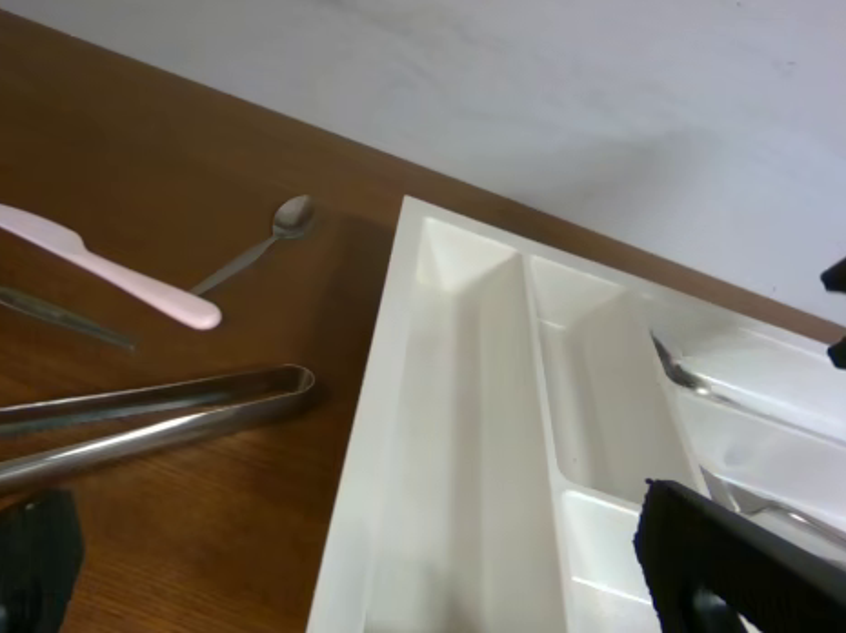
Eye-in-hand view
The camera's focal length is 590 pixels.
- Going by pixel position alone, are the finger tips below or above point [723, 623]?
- above
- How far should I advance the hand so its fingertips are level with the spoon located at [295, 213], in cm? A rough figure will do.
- 38 cm
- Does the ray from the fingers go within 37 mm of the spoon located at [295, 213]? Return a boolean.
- false
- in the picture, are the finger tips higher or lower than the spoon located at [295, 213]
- lower
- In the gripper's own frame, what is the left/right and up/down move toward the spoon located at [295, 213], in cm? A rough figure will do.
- left: 5 cm / down: 7 cm
